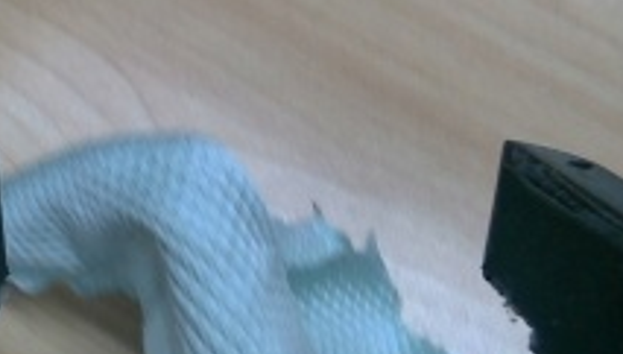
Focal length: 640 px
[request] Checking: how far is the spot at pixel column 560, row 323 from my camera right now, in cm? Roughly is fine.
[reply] 9
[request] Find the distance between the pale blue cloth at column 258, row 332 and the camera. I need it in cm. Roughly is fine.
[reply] 12
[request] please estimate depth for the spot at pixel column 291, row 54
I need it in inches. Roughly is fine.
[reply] 8
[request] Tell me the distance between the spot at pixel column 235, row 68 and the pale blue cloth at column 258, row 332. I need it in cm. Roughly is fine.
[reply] 10
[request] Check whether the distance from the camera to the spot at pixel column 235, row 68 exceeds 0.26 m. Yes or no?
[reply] No
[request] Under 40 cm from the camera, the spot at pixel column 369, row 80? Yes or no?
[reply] Yes
